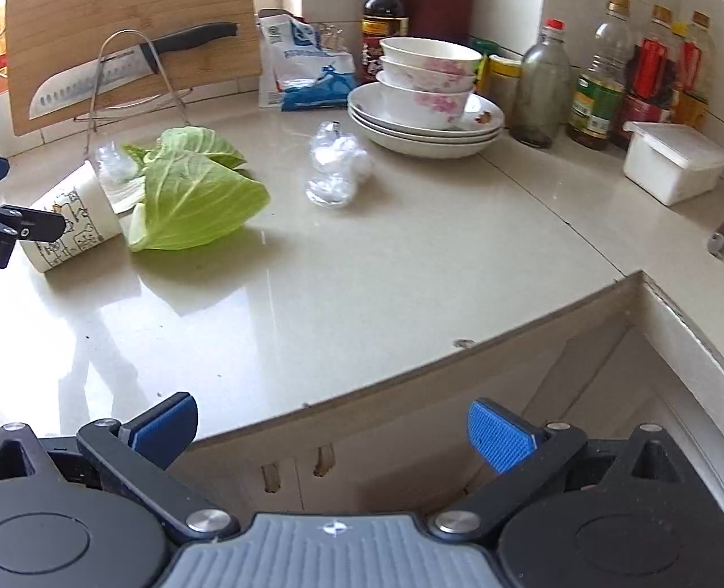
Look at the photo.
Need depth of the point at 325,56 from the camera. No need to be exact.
approx. 53 cm
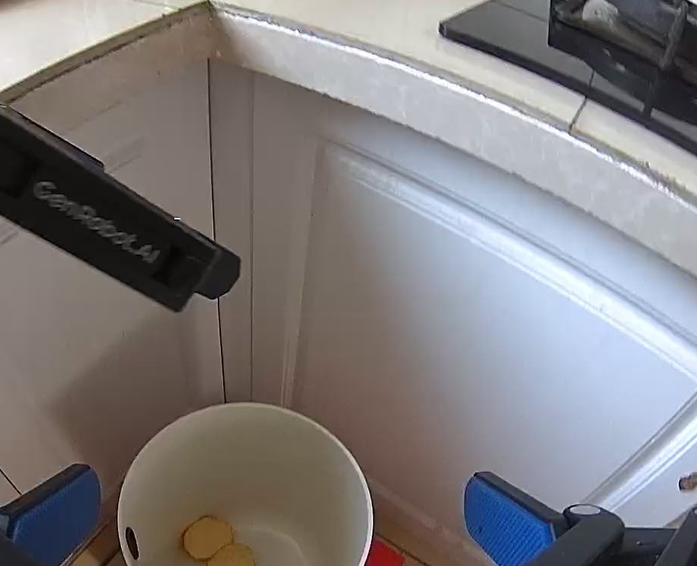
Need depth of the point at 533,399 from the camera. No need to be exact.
approx. 55 cm
